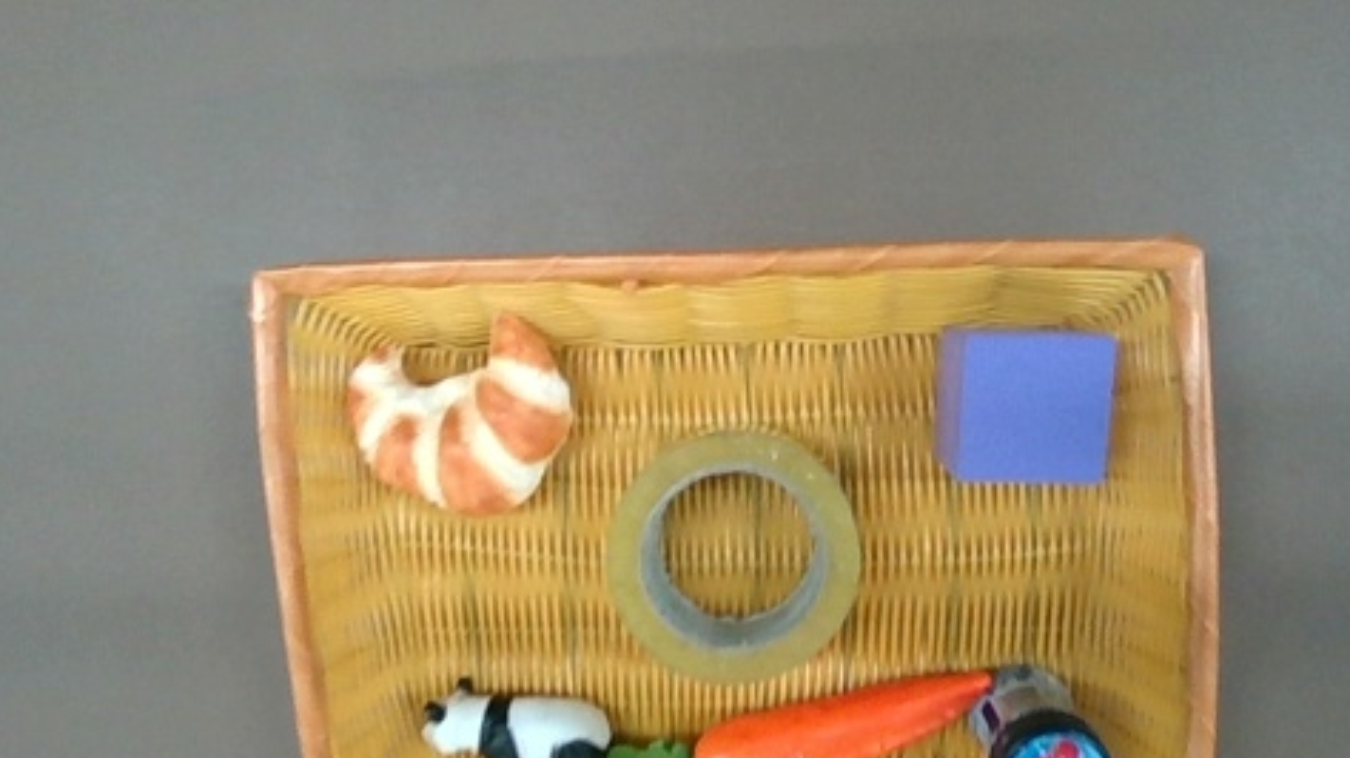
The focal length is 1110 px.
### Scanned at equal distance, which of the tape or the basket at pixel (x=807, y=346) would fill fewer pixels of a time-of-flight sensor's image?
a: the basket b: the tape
b

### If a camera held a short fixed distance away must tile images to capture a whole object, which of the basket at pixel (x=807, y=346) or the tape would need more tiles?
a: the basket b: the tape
a

